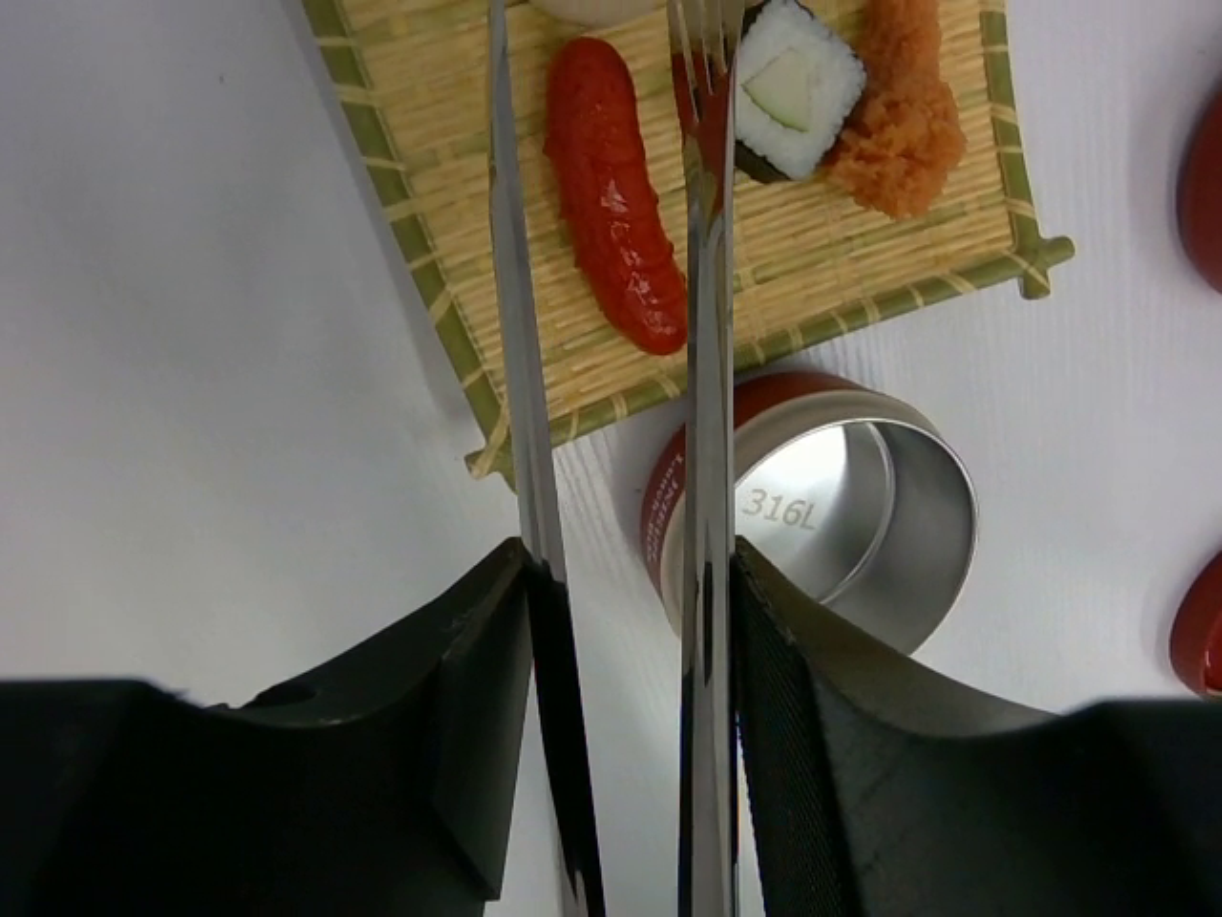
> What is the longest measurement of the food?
9.2 centimetres.
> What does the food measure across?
2.9 centimetres.
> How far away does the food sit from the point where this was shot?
21.3 centimetres.
